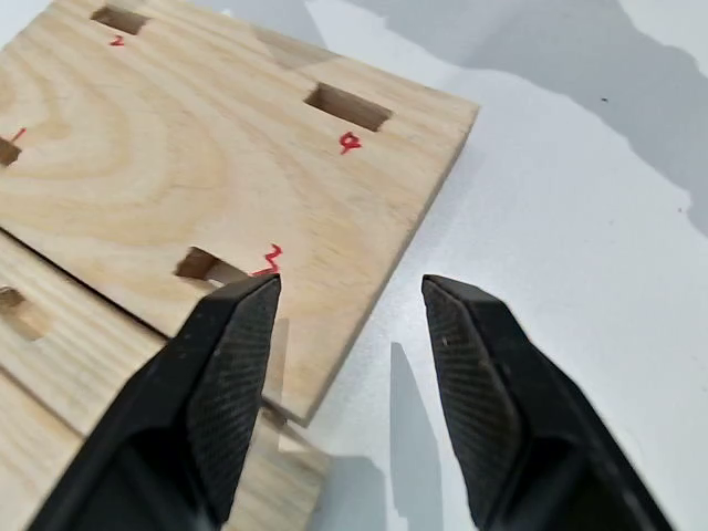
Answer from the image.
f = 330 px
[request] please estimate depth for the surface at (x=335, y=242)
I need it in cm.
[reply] 12.4 cm
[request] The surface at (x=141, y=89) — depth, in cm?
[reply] 15.7 cm
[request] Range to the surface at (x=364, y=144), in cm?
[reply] 13.9 cm
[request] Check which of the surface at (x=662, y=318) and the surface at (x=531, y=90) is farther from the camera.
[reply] the surface at (x=531, y=90)
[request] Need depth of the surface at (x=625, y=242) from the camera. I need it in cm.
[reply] 14.0 cm
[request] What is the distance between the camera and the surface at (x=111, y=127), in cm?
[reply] 15.0 cm
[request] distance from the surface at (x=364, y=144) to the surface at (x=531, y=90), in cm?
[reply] 9.7 cm
